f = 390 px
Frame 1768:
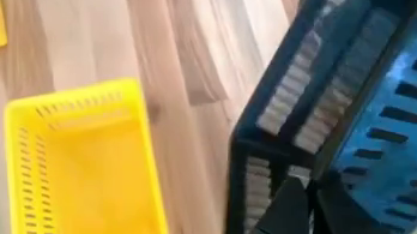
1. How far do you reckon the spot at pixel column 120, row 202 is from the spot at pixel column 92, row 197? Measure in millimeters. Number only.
26
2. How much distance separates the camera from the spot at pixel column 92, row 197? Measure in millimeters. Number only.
376
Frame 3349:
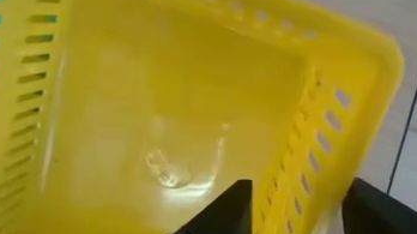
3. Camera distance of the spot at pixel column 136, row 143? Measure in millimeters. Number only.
200
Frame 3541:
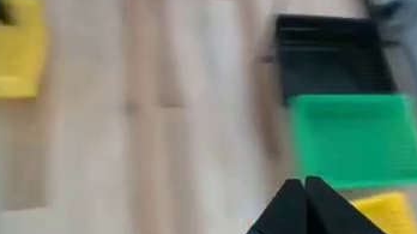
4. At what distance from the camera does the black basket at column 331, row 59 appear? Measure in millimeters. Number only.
537
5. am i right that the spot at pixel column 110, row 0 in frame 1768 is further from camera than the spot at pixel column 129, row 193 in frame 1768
Yes.
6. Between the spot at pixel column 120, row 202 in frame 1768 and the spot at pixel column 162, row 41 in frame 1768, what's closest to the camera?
spot at pixel column 120, row 202 in frame 1768
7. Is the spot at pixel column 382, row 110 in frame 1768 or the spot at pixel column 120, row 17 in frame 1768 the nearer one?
spot at pixel column 382, row 110 in frame 1768
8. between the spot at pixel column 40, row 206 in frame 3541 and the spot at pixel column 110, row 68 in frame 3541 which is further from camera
spot at pixel column 110, row 68 in frame 3541
